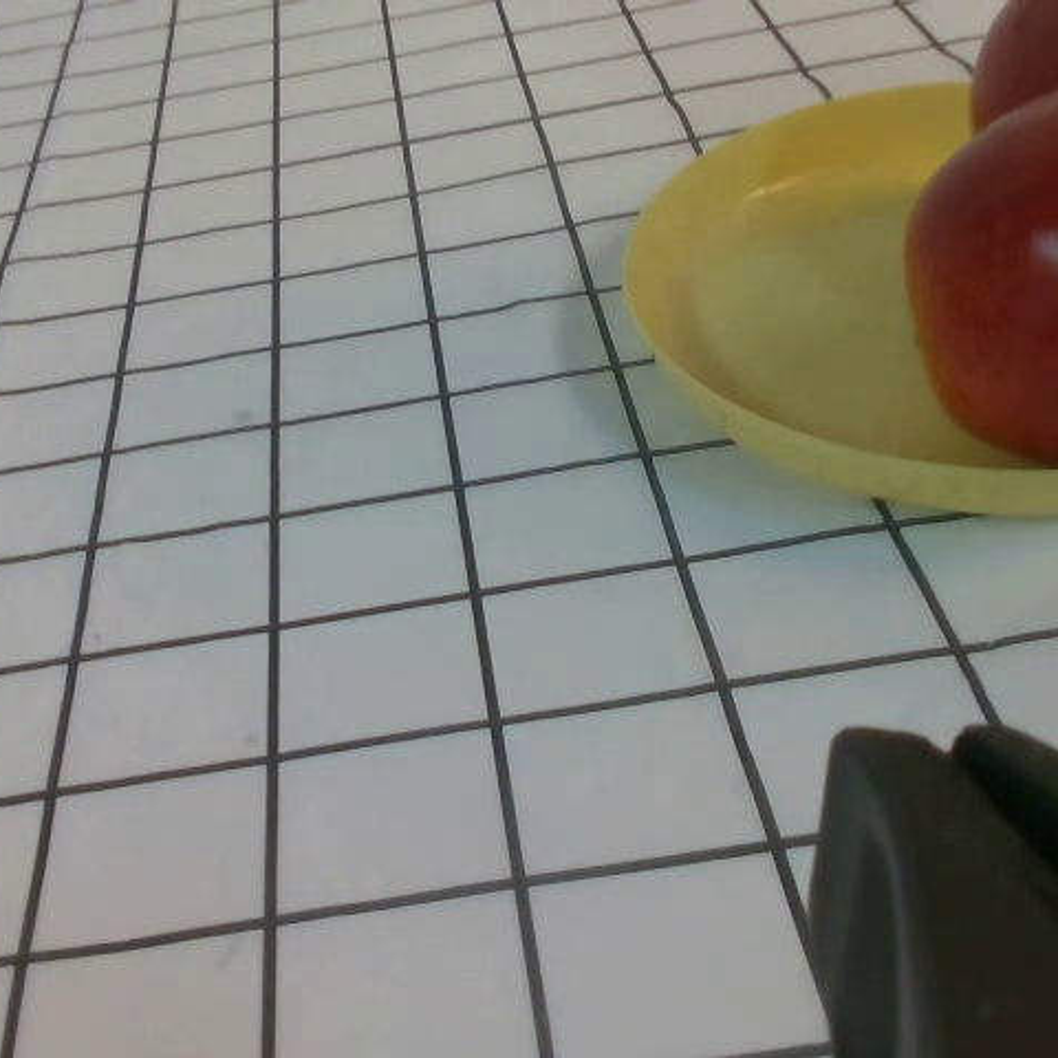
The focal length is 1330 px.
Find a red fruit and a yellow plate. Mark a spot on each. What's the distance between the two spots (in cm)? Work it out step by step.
Red fruit: pixel (1021, 230), depth ≈ 26.9 cm
Yellow plate: pixel (765, 270), depth ≈ 38.9 cm
Offset in the image plane ≈ 2.7 cm
Depth offset = 38.9 − 26.9 = 12.0 cm
Total distance = √(offset in the image plane² + depth offset²) = √(2.7² + 12.0²) = 12.3 cm
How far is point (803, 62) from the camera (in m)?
0.489
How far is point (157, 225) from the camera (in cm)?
47.4
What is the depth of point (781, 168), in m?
0.413
